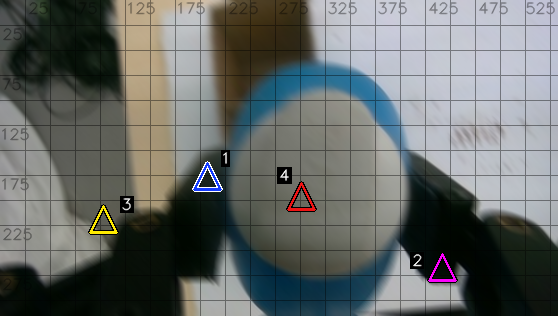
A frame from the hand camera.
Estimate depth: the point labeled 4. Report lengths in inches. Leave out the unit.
2.8
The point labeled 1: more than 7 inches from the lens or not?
No
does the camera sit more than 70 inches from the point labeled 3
No
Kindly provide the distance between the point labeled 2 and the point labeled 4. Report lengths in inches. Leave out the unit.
1.8
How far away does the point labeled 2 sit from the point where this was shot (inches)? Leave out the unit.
3.1
